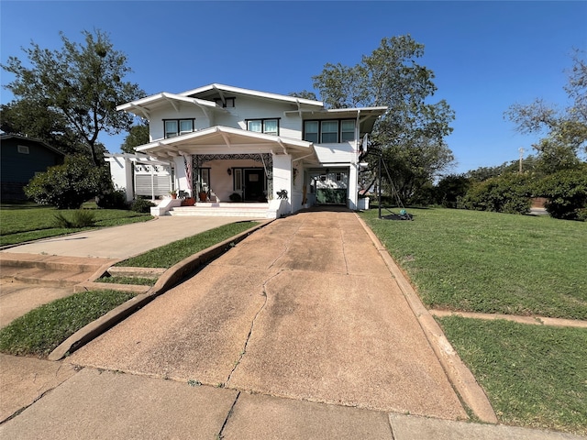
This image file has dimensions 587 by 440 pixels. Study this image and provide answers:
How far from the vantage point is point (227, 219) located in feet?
35.0

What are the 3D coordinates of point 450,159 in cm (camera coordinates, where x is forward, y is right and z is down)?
(3092, 1821, -695)

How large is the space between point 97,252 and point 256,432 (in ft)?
17.4

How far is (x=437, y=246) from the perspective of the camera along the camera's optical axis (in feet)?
18.7

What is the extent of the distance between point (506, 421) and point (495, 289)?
2253mm

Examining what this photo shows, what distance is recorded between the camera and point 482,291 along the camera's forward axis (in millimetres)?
3531

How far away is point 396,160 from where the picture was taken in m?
21.4

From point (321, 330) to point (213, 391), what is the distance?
1.26 meters

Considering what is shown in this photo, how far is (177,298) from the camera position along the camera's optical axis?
368 cm

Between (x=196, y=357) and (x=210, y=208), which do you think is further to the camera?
(x=210, y=208)

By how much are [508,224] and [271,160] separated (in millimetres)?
9946

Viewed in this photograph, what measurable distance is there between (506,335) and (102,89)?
28.5m

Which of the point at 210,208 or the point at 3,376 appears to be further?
the point at 210,208

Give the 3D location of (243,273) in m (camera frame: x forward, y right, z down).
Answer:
(4.54, -0.85, 0.91)

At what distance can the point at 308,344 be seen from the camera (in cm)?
269

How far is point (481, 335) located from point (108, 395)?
10.9 ft

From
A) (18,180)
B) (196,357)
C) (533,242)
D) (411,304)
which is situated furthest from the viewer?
(18,180)

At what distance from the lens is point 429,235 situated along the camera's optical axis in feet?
23.1

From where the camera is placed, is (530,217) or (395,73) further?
(395,73)

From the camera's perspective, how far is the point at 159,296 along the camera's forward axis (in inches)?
147

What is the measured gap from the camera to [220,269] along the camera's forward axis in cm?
476

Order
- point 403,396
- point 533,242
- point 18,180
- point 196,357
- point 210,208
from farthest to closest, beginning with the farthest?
point 18,180 > point 210,208 > point 533,242 > point 196,357 > point 403,396

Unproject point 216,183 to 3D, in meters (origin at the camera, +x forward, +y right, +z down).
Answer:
(16.66, -4.77, -2.26)
